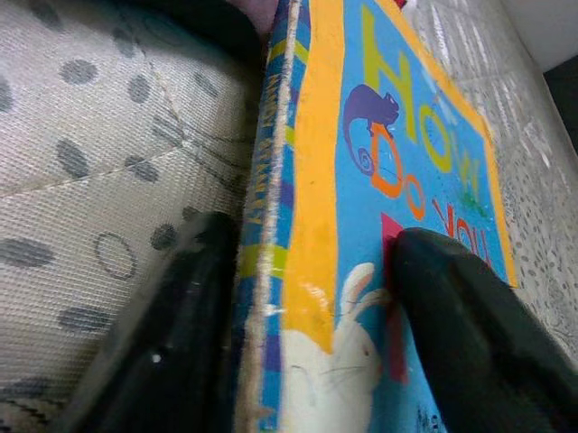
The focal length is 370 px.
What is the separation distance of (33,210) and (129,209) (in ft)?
0.059

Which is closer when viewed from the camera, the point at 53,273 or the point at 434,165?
the point at 53,273

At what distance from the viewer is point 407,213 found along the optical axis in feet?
0.407

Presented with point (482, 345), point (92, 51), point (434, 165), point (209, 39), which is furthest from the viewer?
point (434, 165)

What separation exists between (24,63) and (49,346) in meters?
0.056

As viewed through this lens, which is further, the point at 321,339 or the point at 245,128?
the point at 245,128

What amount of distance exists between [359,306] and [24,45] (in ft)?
0.300

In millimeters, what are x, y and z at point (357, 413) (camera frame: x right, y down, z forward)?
(13, 41, 76)

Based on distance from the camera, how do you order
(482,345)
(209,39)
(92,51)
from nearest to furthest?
(482,345) < (92,51) < (209,39)

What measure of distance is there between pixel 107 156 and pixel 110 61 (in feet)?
0.082

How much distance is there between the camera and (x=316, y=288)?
7.8cm

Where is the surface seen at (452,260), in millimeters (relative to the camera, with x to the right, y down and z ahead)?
(35, 10, 80)

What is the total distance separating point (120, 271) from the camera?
0.077 m

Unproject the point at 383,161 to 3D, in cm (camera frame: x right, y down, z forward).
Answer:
(3.0, -1.8, 12.2)

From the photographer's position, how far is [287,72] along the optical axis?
93mm

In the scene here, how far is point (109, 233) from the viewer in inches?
3.08

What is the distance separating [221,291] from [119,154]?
1.59 inches

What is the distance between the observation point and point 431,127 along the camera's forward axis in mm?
167

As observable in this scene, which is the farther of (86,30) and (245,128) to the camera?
(245,128)

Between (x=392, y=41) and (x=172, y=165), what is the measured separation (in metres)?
0.116

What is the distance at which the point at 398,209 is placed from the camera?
12.0 cm

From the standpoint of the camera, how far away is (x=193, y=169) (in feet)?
0.318

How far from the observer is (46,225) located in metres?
0.070
